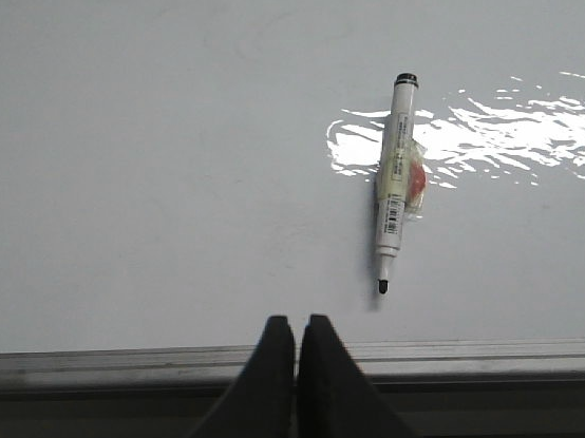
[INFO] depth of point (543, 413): 31 cm
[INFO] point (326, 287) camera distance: 31 cm
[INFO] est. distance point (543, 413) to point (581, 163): 16 cm
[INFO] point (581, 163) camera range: 33 cm
